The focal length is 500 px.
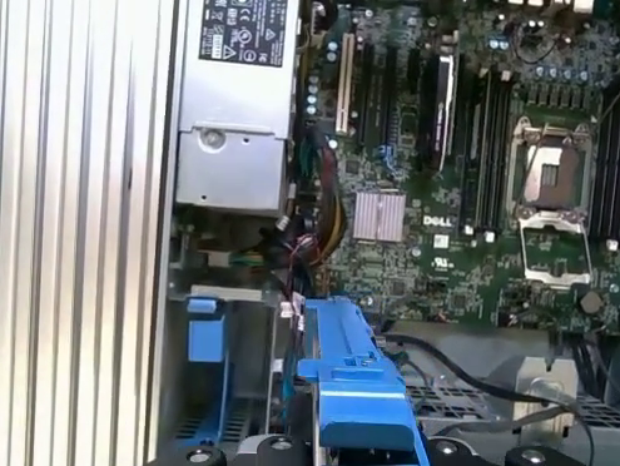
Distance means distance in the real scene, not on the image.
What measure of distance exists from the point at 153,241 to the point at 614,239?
0.438 meters

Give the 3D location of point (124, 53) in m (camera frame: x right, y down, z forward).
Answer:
(-0.177, -0.171, 0.478)

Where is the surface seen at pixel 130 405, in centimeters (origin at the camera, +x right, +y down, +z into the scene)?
(-17.5, 16.8, 47.2)

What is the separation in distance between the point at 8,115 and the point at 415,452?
1.667ft

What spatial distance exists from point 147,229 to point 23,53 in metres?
0.202

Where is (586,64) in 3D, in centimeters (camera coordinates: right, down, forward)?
(25.7, -15.6, 47.0)

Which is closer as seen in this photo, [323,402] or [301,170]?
[323,402]

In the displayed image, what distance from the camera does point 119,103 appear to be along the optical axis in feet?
1.569

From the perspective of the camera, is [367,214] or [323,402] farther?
[367,214]

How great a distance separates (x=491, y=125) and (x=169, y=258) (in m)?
0.319

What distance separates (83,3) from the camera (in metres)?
0.468

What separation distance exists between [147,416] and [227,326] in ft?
0.243

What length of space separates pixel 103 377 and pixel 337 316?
0.363m

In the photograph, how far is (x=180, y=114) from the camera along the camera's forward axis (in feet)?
1.002

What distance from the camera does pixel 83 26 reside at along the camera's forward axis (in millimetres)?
470

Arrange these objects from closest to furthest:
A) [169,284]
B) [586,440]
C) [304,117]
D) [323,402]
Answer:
1. [323,402]
2. [169,284]
3. [586,440]
4. [304,117]

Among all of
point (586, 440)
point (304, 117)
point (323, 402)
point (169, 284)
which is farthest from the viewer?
point (304, 117)

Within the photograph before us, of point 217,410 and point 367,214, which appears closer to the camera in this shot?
point 217,410

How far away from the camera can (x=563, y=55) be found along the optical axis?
468mm

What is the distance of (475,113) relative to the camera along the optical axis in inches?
18.13

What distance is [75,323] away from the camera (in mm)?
473

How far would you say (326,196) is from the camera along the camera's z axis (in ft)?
1.287

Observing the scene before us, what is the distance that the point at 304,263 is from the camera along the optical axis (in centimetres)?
40.2
